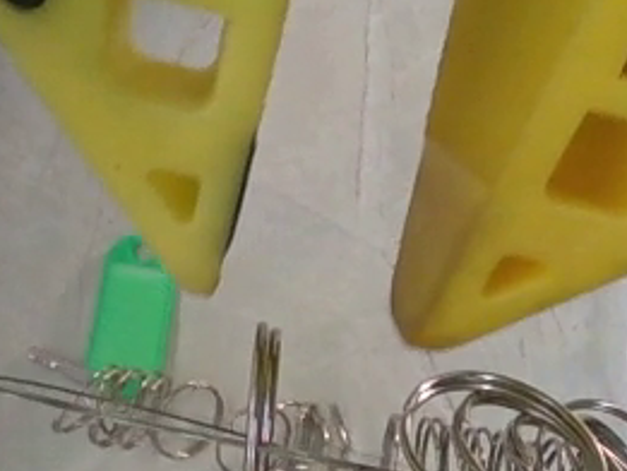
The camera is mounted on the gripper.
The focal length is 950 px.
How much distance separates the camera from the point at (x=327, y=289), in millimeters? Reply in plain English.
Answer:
Seen from the camera, the point at (x=327, y=289) lies at a depth of 279 millimeters.
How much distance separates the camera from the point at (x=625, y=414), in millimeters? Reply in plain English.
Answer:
Seen from the camera, the point at (x=625, y=414) lies at a depth of 257 millimeters.
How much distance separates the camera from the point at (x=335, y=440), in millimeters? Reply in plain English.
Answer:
Seen from the camera, the point at (x=335, y=440) lies at a depth of 270 millimeters.
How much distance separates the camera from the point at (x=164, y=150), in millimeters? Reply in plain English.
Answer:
Seen from the camera, the point at (x=164, y=150) lies at a depth of 84 millimeters.
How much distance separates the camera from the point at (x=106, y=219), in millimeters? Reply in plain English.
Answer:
Seen from the camera, the point at (x=106, y=219) lies at a depth of 285 millimeters.
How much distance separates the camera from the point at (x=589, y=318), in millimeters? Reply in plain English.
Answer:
Seen from the camera, the point at (x=589, y=318) lies at a depth of 277 millimeters.
